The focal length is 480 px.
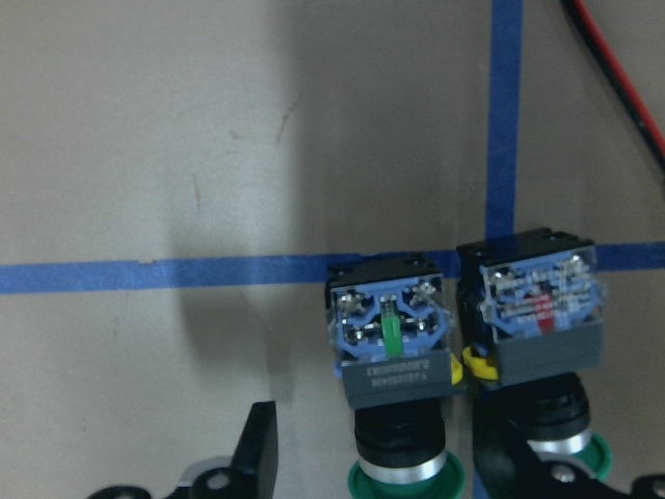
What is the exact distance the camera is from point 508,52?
153mm

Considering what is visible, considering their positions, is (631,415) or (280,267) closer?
(280,267)

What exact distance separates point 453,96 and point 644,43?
65 millimetres

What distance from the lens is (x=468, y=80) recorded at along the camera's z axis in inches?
6.06

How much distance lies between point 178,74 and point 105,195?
4.5 cm

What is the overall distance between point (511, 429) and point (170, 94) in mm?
140

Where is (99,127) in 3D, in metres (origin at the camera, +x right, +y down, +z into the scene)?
(-0.073, -0.039, 0.150)

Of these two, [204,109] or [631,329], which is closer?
[204,109]

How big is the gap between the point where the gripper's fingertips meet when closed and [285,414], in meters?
0.034

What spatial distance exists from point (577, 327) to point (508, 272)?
0.027 meters

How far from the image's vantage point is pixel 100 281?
160mm

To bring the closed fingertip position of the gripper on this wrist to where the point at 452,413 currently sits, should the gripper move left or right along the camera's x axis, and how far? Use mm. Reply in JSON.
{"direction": "right", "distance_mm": 31}

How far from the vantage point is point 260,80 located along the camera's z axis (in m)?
0.150

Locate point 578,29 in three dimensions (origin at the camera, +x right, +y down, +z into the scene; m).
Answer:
(0.077, -0.070, 0.152)

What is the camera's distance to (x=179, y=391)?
171 millimetres

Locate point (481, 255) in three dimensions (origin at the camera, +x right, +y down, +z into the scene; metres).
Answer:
(0.045, 0.001, 0.148)

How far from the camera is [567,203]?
0.165 metres

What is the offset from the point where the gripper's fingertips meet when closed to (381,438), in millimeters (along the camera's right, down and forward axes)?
(2, 0, -13)

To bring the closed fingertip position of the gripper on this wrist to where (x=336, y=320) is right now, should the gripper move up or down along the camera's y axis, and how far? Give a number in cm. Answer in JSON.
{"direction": "up", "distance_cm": 3.7}

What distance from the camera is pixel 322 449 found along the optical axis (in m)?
0.180

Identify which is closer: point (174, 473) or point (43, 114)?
point (43, 114)

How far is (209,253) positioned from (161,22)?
7.2cm

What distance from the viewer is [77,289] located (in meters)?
0.160

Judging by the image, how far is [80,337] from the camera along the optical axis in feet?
0.538

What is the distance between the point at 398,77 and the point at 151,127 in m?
0.079
